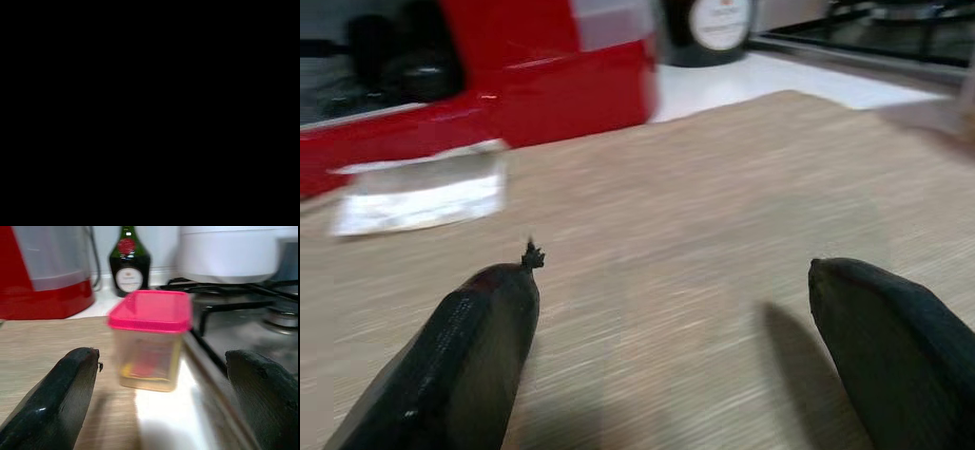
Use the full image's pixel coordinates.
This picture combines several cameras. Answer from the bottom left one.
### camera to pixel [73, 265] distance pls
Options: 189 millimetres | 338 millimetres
338 millimetres

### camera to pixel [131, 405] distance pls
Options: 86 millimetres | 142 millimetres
142 millimetres

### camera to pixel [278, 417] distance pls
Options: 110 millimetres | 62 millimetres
62 millimetres

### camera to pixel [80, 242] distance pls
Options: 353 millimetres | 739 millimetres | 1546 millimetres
353 millimetres

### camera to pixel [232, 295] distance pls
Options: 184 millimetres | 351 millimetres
351 millimetres

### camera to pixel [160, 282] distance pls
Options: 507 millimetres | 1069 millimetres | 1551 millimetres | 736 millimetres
507 millimetres

